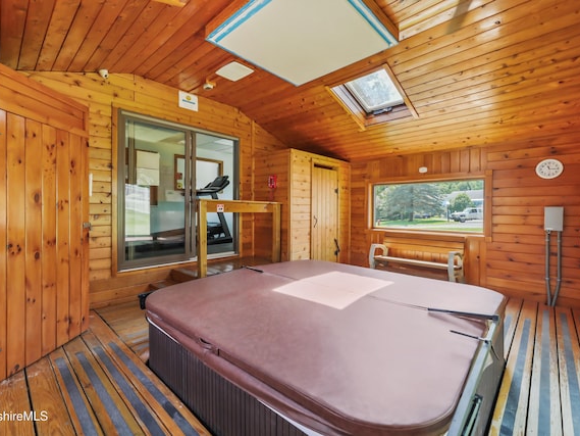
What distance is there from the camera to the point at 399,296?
199 centimetres

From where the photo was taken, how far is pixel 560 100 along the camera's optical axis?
2801 mm

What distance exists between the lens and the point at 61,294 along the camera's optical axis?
7.46ft

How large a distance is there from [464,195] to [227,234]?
3.62 metres

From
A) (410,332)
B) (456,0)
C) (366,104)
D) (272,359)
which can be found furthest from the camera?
(366,104)

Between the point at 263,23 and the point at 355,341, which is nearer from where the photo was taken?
the point at 355,341

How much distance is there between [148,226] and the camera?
359 centimetres

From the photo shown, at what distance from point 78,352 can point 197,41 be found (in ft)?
9.15

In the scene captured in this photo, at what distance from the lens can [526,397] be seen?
5.47ft

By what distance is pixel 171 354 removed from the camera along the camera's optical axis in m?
1.76

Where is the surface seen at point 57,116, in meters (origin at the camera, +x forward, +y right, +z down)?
(2.24, -1.79, -0.78)

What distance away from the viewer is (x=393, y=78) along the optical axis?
118 inches

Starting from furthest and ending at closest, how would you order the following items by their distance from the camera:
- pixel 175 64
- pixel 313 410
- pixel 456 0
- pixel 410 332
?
1. pixel 175 64
2. pixel 456 0
3. pixel 410 332
4. pixel 313 410

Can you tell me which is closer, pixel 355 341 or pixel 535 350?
pixel 355 341

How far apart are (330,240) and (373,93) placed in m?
2.34

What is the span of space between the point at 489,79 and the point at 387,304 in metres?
2.49

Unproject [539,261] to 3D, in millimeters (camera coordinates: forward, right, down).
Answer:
(3417, 3082, 541)

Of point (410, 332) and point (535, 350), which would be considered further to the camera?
point (535, 350)

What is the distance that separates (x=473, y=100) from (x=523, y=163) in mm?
1216

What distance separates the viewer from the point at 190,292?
6.85 feet

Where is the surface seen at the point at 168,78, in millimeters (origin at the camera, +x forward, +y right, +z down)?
(3447, -1450, -1676)

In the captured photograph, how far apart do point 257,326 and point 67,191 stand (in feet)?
6.42

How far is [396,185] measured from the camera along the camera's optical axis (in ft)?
15.8
